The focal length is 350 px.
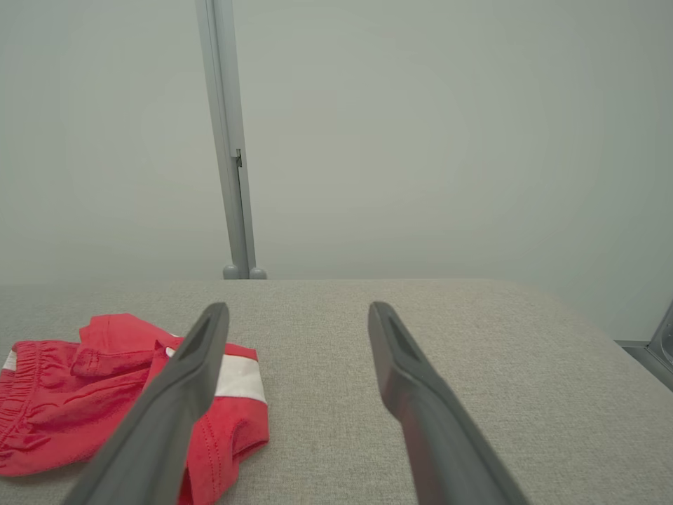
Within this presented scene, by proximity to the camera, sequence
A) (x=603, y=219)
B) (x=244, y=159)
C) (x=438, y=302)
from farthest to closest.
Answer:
(x=603, y=219), (x=244, y=159), (x=438, y=302)

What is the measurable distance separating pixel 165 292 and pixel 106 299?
0.250ft

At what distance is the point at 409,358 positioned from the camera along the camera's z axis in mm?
85

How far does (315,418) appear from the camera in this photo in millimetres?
267

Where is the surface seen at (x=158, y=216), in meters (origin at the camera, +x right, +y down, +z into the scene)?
(-0.403, -0.083, 0.746)

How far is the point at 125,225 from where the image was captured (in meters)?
0.749

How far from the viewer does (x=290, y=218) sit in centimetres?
75.1

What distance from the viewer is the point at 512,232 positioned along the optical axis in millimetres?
783

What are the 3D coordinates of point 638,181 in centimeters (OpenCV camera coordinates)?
(58.7, -13.7, 74.5)

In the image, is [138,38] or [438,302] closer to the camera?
[438,302]

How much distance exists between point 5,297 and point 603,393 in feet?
2.360

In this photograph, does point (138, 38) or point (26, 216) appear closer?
point (138, 38)

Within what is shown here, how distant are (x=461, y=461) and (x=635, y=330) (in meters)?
1.105

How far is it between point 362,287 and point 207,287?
0.714 ft

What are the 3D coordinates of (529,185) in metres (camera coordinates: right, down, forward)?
(0.377, -0.130, 0.742)

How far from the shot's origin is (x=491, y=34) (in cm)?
63.2

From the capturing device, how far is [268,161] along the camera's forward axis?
2.294ft

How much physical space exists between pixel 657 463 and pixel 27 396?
18.69 inches

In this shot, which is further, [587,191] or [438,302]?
[587,191]

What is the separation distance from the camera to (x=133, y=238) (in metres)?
0.762

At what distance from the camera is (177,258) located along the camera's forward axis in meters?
0.791

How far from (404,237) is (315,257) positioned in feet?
0.653

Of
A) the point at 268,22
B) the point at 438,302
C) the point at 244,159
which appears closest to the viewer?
the point at 438,302
